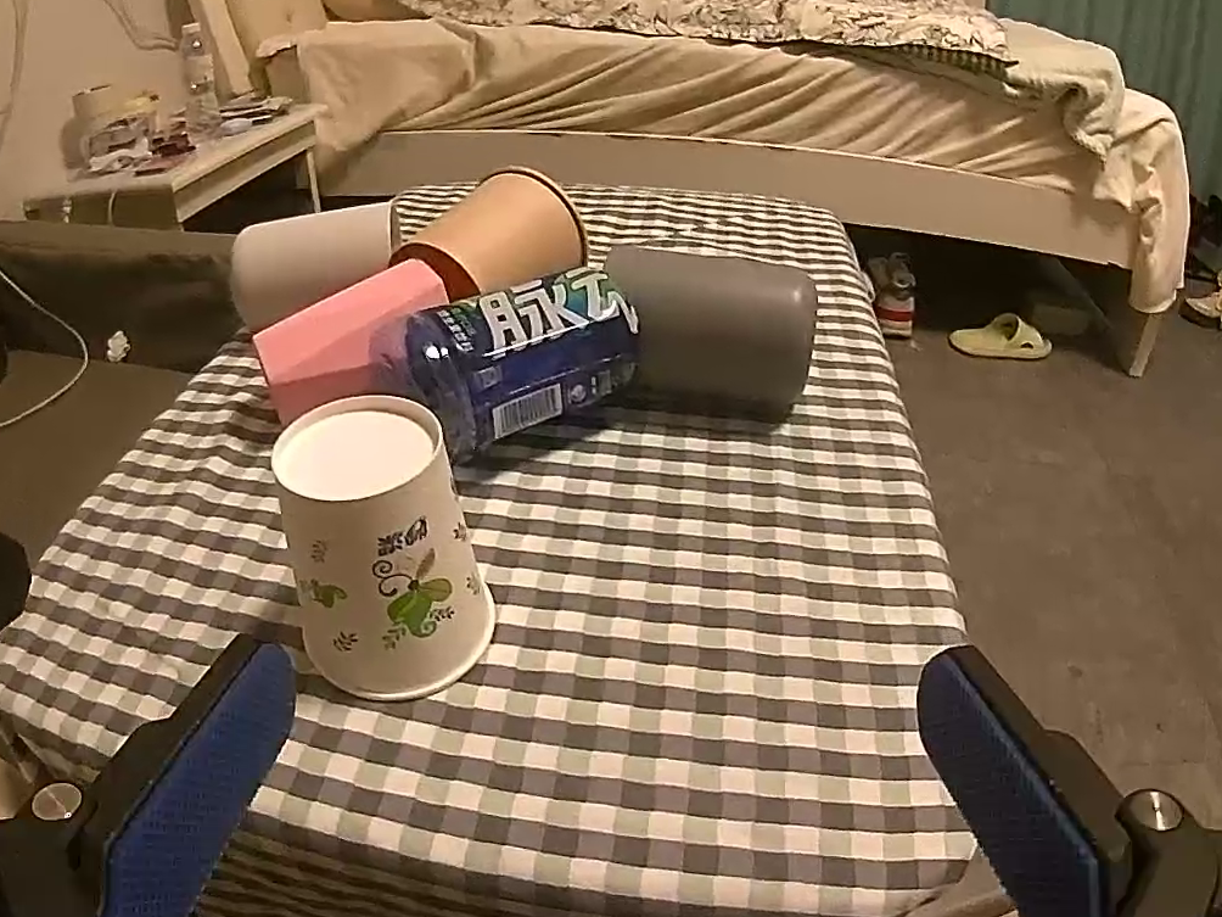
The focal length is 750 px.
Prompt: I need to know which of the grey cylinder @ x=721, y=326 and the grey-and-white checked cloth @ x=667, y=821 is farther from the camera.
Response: grey cylinder

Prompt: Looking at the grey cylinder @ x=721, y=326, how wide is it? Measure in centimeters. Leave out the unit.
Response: 8.1

